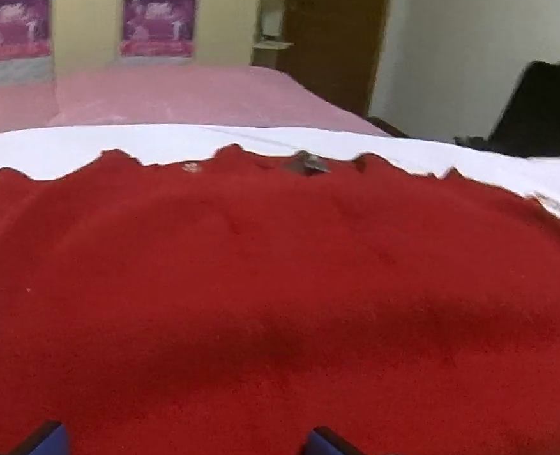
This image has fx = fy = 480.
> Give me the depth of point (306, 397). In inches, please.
approximately 6.4 in
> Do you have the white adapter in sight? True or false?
false
